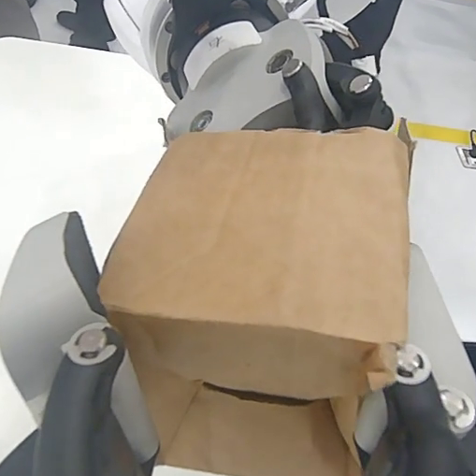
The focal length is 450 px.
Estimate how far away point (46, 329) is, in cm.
9.0
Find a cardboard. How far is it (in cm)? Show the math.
Location: (253, 290)
Opposite edges: (102, 303), (407, 312)
Apparent size = sqrt((407 - 102)^2 + (312 - 303)^2) = 305 px
True size: about 6.7 cm
Depth = focal length * true size / apparent size = 450 * 6.7 / 305 = 9.9 cm
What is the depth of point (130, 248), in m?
0.109
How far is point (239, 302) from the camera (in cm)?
9.5
